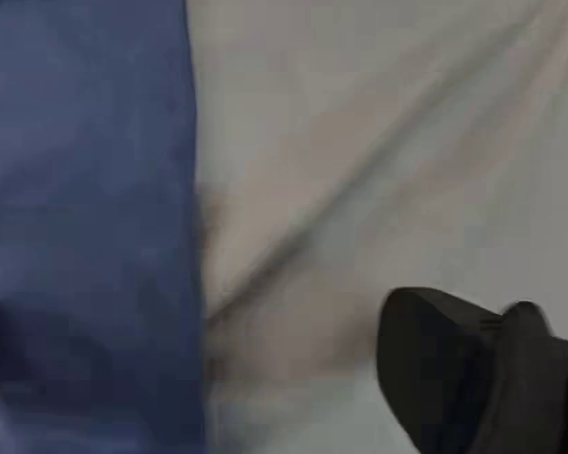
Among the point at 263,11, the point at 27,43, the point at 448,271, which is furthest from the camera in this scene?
the point at 448,271

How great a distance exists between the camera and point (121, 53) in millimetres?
108

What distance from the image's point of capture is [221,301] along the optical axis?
11.3 centimetres

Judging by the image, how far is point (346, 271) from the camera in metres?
0.134

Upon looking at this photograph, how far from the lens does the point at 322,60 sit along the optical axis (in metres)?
0.130

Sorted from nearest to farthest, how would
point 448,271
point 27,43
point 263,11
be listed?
point 27,43, point 263,11, point 448,271

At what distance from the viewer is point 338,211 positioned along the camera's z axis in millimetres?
132

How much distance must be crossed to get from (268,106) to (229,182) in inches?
1.11

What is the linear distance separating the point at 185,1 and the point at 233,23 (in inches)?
0.74

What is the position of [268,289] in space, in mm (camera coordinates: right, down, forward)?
(-4, 20, 125)

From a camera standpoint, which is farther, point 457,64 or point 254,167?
point 457,64

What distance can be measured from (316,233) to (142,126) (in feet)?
0.215

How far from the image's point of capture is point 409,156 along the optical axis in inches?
5.57

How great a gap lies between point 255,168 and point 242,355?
0.059 metres

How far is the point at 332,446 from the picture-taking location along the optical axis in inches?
5.34

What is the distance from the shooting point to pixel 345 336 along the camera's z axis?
0.444ft

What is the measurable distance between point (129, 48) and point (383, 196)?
3.97 inches

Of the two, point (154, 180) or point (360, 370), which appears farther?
point (360, 370)

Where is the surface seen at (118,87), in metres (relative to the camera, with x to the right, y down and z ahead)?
(-0.051, -0.042, 0.107)

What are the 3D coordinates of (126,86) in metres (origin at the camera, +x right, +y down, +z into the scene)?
(-0.049, -0.043, 0.108)

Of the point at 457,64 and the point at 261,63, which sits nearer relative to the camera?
the point at 261,63

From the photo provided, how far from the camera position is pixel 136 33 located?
11.0 cm
